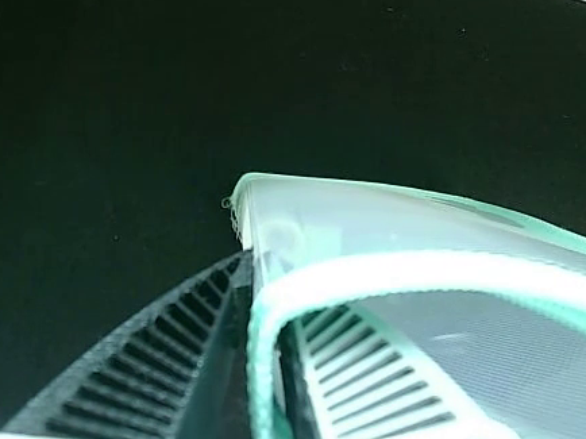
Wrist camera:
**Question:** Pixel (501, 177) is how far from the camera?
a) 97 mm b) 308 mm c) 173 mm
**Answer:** b

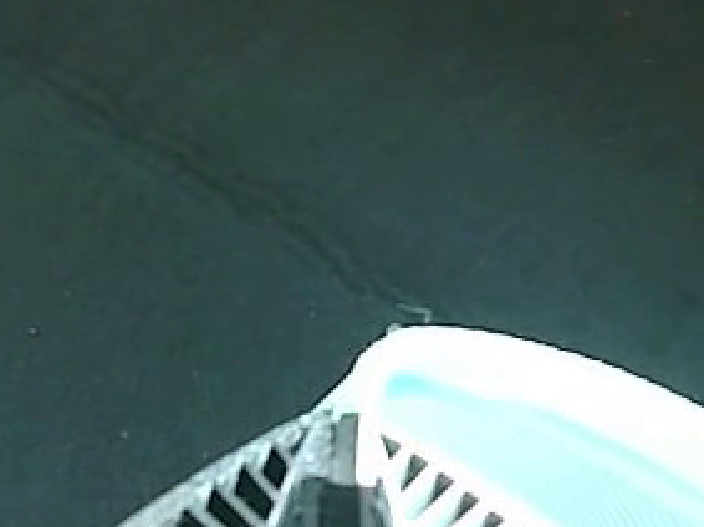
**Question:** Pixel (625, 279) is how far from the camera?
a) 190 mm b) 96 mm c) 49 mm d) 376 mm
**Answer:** d

